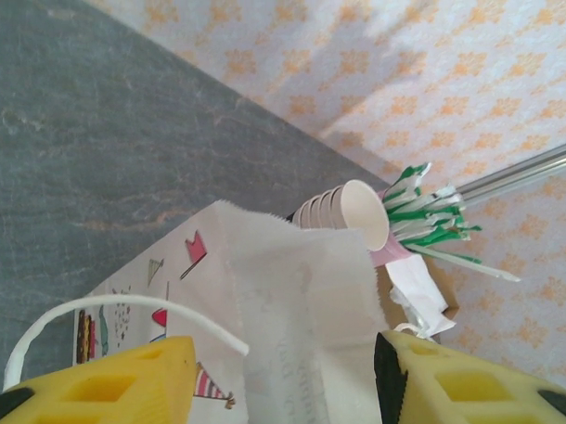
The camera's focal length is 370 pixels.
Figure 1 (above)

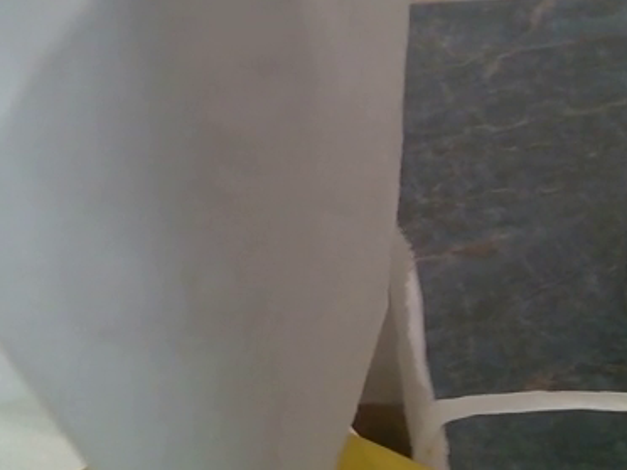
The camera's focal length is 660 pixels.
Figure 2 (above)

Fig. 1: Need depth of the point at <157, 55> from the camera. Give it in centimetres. 54.1 centimetres.
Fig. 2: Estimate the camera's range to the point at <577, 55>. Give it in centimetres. 52.7 centimetres.
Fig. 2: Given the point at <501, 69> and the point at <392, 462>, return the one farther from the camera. The point at <501, 69>.
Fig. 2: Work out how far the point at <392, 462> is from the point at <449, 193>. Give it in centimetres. 42.1 centimetres.
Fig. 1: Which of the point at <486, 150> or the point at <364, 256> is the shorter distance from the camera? The point at <364, 256>.
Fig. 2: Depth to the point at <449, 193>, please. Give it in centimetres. 48.4 centimetres.
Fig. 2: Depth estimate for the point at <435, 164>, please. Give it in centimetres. 50.0 centimetres.
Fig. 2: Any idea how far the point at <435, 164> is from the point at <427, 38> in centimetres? 13.6 centimetres.
